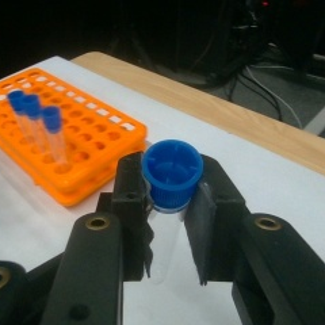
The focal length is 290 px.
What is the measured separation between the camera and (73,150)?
303mm

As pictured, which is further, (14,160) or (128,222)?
(14,160)

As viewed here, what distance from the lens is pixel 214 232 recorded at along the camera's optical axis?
7.8 cm

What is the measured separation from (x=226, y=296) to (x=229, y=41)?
5.015 feet

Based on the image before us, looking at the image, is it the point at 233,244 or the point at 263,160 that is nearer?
the point at 233,244

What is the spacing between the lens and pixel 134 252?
79 mm

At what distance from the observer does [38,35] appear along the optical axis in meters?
1.162

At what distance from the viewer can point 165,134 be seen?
0.399 m

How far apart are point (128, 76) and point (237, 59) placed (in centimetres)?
136.0

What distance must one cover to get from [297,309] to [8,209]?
1.041ft

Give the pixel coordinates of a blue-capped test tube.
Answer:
[171,178]

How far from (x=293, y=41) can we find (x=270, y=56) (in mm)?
356

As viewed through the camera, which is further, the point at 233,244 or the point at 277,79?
the point at 277,79

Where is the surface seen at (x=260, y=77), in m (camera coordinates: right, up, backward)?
(0.575, 0.501, -1.792)

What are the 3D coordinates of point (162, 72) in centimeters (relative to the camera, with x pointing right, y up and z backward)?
(0.0, 48.3, -158.1)

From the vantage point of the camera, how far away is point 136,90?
0.520 m

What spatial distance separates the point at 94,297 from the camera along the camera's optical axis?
0.048m

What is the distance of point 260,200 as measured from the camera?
320 millimetres
